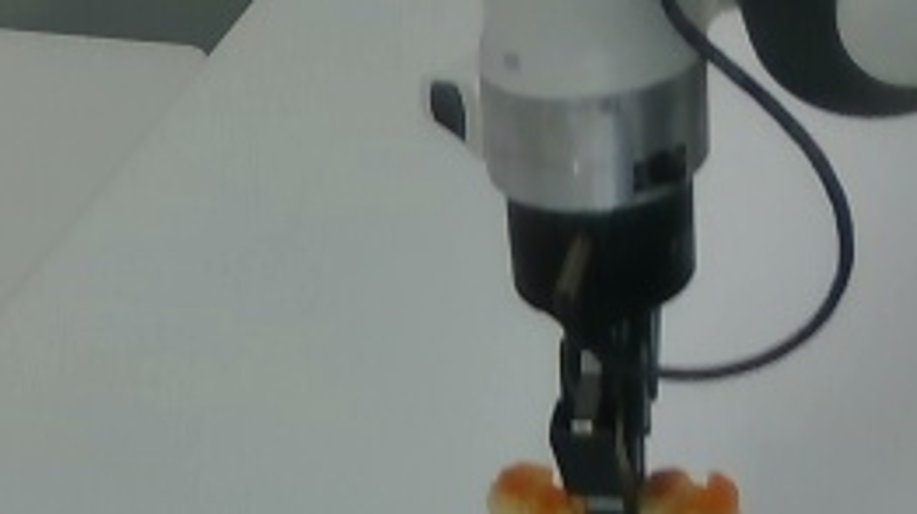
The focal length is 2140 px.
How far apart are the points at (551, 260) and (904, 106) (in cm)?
16.1
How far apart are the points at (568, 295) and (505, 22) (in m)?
0.117
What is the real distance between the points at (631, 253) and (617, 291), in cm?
1.7
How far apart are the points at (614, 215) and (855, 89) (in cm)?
13.6
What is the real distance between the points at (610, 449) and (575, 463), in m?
0.022
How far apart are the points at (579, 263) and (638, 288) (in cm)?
2.7
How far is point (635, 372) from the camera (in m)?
0.892
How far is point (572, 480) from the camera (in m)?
0.904
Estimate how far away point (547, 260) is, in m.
0.858
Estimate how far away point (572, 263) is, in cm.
85.2
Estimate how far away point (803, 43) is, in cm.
71.2
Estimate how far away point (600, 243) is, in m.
0.842
